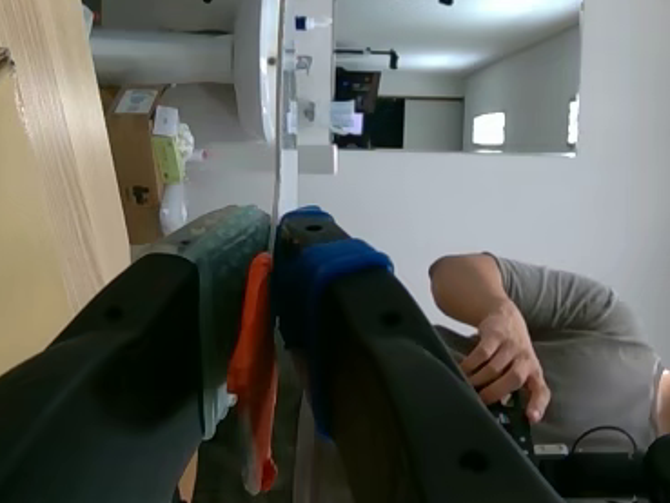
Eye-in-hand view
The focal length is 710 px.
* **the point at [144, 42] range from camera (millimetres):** 2289
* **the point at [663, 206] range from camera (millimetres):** 2418
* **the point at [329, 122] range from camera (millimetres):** 2400
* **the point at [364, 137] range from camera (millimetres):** 2587
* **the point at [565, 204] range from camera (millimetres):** 2445
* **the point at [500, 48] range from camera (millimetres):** 2670
